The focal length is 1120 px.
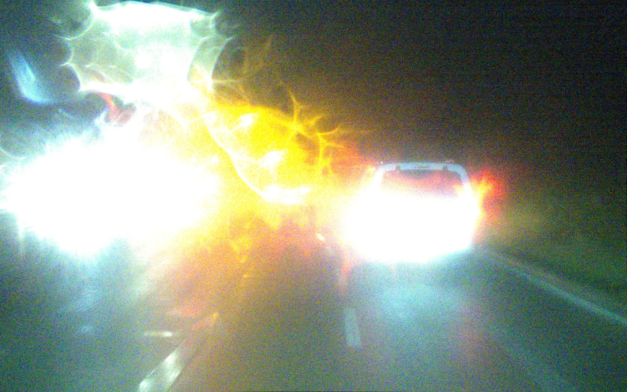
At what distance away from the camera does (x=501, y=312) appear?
53.1 feet

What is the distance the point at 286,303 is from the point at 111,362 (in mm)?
6594

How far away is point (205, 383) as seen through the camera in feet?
28.0

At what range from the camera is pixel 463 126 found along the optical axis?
53.5 feet

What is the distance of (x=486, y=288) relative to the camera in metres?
16.2

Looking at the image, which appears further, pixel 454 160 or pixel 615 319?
pixel 454 160

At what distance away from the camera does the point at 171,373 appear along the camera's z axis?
8959 millimetres

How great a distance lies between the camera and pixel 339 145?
1624cm

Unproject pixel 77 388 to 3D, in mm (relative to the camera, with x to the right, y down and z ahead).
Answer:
(-1705, 1424, 8158)

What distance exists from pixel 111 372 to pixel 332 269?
7.56 metres

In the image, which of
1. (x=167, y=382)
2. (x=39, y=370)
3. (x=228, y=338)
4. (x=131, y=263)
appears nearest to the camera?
(x=167, y=382)

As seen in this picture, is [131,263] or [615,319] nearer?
[615,319]

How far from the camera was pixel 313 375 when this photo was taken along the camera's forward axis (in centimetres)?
888

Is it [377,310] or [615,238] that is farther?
[615,238]

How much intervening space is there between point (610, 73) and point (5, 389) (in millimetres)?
28303

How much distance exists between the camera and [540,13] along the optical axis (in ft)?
122

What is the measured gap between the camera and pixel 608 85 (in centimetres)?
3376

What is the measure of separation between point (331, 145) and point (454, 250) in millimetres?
2330

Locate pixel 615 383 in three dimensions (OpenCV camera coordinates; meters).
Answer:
(2.39, 1.49, 8.78)

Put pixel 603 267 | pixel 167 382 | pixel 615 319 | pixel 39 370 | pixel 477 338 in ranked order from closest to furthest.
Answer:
pixel 167 382
pixel 39 370
pixel 615 319
pixel 477 338
pixel 603 267

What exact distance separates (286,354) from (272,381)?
1259 mm

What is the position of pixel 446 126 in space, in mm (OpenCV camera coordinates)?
(1964, -944, 16233)

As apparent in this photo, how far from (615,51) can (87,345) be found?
85.4 ft
